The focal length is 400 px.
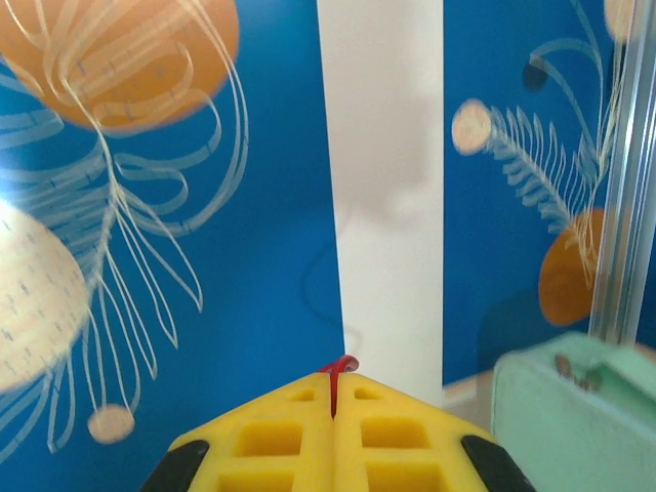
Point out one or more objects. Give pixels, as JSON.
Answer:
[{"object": "red wire", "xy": [334, 366]}]

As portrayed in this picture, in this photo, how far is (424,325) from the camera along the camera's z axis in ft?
1.506

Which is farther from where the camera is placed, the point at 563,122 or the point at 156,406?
the point at 563,122

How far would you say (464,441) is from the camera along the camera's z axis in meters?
0.063

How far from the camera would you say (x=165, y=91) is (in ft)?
1.000

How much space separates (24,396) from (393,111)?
398 millimetres

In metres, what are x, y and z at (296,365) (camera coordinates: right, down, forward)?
(-0.033, 0.122, 0.411)

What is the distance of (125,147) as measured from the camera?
0.304 metres

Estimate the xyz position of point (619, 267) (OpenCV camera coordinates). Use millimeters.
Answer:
(386, 29, 529)

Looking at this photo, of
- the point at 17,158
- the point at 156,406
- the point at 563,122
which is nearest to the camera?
the point at 17,158

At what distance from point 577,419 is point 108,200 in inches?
16.39

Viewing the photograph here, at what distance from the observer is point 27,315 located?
30.8cm

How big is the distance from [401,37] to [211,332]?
318 millimetres

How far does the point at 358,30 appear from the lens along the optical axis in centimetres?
34.6

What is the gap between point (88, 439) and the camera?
1.153 ft

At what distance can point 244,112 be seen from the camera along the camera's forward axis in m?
0.329

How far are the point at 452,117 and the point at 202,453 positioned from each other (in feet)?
1.320

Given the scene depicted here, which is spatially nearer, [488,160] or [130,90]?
[130,90]
